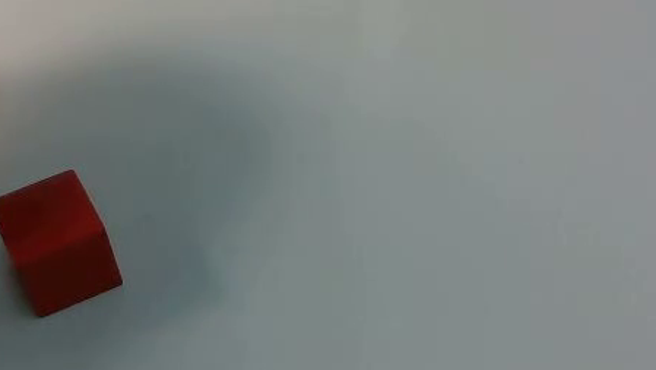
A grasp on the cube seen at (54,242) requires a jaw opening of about 5 centimeters.
